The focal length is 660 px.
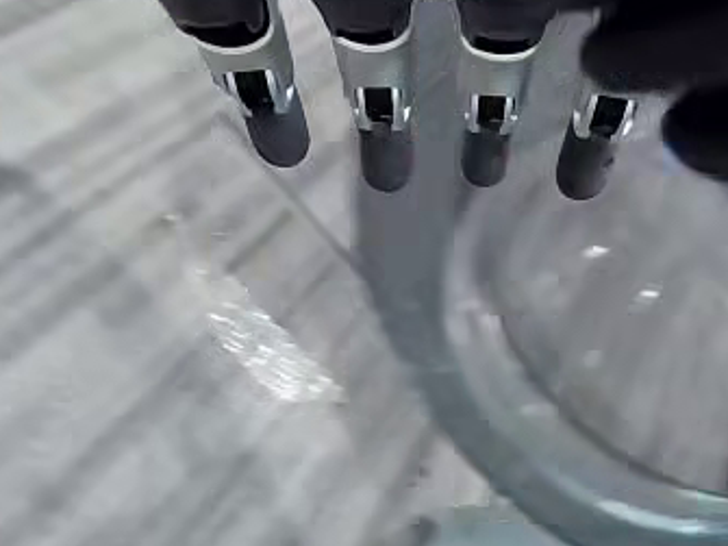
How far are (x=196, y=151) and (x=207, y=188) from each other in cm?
3.7

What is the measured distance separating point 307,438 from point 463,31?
563mm

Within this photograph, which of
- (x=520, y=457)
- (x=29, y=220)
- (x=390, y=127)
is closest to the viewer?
(x=390, y=127)

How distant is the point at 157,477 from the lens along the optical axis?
1.853 ft

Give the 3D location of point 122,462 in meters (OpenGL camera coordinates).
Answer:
(-0.180, -0.146, -0.556)

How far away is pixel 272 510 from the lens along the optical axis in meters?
0.60

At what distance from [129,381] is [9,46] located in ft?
0.95

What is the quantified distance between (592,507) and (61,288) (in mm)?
433

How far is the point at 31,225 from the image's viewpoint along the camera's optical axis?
1.881ft

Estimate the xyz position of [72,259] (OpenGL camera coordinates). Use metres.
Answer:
(-0.224, 0.010, -0.581)

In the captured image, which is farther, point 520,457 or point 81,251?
point 81,251

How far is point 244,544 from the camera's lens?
583 mm

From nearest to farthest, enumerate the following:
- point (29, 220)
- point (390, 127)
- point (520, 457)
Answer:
point (390, 127)
point (520, 457)
point (29, 220)

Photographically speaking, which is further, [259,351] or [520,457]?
[259,351]

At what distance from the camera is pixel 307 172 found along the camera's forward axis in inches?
28.74

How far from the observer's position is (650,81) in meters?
0.06

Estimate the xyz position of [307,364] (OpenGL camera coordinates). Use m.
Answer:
(-0.052, -0.090, -0.666)

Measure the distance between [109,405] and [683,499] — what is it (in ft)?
1.42

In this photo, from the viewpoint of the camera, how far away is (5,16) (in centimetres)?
61.1

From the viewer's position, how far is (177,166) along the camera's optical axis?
2.146 feet

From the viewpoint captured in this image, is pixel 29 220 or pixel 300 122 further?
pixel 29 220

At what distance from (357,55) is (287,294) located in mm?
553

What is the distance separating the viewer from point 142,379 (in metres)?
0.58
